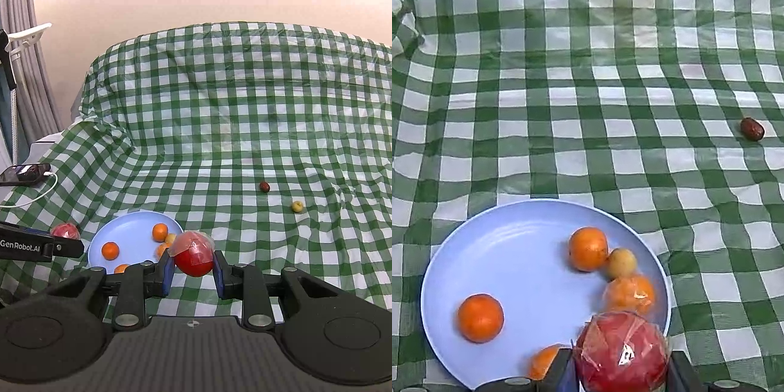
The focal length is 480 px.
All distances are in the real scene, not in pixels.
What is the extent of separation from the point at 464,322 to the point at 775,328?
26.4 centimetres

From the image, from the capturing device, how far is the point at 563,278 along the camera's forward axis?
0.408 meters

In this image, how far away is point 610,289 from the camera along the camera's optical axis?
375 mm

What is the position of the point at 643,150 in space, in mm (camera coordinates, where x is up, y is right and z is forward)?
(52, 62, 538)

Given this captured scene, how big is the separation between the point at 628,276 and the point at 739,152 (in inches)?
9.97

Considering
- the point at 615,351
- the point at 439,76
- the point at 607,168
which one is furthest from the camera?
the point at 439,76

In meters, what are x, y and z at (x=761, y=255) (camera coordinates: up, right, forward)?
(-0.057, 0.170, 0.447)

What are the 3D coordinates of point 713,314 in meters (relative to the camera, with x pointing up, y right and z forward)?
(-0.101, 0.108, 0.394)

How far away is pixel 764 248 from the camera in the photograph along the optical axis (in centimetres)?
45.2

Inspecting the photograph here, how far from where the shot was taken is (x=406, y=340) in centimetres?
35.8

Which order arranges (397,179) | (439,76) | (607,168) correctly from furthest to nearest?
1. (439,76)
2. (607,168)
3. (397,179)

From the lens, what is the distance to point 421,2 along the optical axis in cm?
58.8

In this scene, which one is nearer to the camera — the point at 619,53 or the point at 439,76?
the point at 439,76

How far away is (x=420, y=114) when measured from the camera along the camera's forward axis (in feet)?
1.783

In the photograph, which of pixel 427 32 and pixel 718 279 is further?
pixel 427 32

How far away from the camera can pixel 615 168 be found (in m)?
0.518

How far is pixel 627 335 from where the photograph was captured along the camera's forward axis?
0.143 meters

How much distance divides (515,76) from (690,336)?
0.406 meters

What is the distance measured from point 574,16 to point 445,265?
1.317 feet

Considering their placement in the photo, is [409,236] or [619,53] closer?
[409,236]

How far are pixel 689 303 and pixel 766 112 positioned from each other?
33.0cm

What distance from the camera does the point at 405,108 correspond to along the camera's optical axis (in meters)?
0.538

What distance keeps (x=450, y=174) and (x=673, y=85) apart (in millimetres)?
317
